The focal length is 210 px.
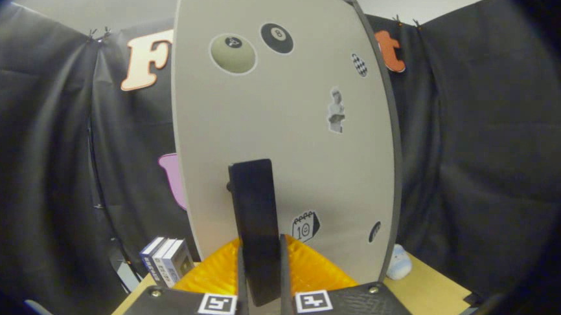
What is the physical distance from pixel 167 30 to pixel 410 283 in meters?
1.622

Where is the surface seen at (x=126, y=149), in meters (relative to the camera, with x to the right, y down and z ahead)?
(-0.642, -0.036, 0.723)

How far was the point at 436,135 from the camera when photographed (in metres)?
0.954

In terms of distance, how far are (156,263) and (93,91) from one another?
0.895 meters

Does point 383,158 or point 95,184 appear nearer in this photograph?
point 383,158

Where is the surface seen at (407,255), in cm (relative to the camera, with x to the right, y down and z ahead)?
(52.7, 45.9, 66.6)

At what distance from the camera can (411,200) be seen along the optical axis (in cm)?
98.0

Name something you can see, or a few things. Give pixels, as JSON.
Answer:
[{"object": "wooden table", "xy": [429, 295]}]

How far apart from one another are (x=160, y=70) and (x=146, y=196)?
624 millimetres

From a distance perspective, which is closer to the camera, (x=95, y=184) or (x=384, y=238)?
(x=384, y=238)

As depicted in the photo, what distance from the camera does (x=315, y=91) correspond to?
257mm

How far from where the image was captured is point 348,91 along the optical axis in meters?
0.297

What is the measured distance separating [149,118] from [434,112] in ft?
4.662

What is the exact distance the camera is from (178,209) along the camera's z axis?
76.9 centimetres

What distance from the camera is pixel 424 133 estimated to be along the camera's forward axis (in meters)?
0.939

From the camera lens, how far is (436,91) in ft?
3.044

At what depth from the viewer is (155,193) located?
0.750 m

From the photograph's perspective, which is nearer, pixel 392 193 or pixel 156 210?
pixel 392 193
